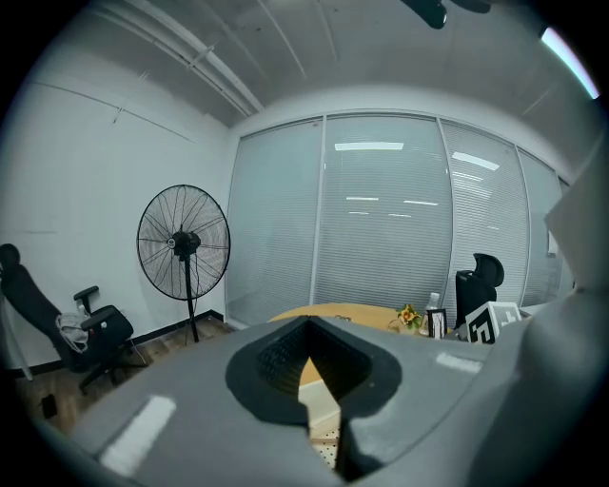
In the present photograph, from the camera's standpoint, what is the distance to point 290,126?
1197mm

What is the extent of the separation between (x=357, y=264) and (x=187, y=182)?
176.8 centimetres

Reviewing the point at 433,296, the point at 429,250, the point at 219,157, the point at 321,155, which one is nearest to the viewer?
the point at 433,296

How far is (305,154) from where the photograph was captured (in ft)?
3.767

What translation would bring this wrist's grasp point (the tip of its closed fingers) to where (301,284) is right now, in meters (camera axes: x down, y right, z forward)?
(0.284, -0.048, 1.072)

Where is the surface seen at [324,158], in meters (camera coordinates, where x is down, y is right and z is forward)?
(-0.728, 0.160, 1.093)

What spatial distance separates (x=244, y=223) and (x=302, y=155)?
33.74 inches

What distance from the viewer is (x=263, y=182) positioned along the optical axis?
1.300m

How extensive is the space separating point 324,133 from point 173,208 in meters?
1.321

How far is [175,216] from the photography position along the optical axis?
29.08 inches

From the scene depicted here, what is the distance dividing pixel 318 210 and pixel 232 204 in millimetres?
967

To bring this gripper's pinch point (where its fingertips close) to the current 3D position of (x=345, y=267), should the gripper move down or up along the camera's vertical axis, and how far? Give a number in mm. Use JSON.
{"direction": "down", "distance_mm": 120}

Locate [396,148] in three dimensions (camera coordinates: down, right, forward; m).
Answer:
(-0.760, 0.713, 0.898)

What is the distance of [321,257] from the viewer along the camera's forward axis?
112.2 centimetres

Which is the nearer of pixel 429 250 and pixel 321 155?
pixel 429 250

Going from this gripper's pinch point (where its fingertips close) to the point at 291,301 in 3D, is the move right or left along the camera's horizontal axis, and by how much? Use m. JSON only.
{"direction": "left", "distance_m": 0.134}

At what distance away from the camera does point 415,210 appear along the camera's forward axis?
879 millimetres

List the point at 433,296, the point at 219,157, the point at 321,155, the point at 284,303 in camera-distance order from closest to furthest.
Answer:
the point at 433,296 → the point at 321,155 → the point at 284,303 → the point at 219,157

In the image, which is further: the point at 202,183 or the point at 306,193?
the point at 202,183

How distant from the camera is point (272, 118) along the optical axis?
125.6 centimetres

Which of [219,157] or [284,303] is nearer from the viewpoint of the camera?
[284,303]

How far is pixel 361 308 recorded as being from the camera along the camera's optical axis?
2.594ft

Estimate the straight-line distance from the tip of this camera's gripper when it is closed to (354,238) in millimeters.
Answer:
997

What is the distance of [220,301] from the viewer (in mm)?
1498

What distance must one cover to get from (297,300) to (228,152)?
1853mm

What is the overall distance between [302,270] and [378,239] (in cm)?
64.4

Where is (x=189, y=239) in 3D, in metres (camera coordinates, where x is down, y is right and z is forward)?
(-0.038, -0.762, 0.793)
